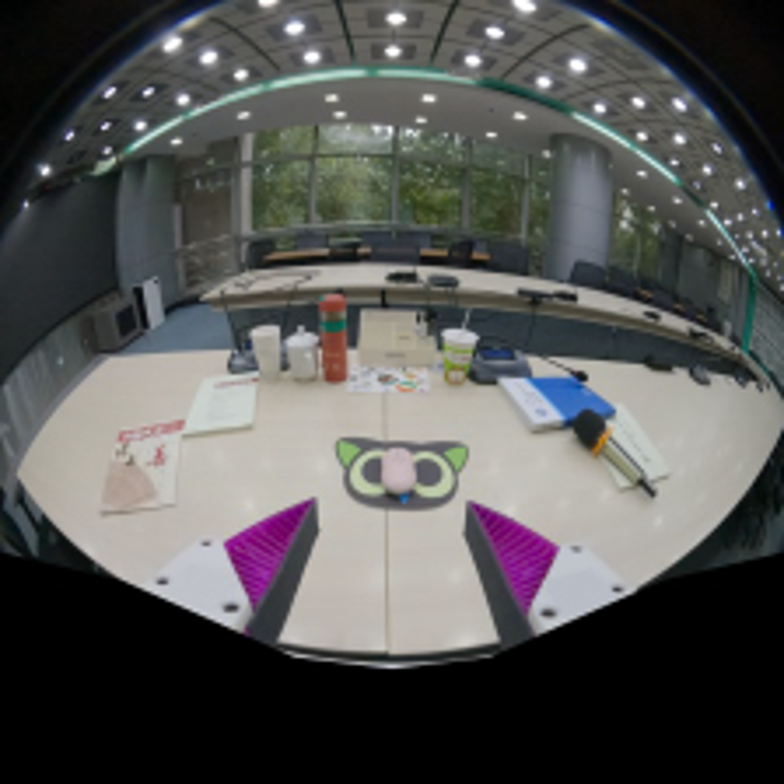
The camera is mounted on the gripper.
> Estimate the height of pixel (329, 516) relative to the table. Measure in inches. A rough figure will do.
0
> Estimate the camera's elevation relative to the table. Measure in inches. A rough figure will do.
16
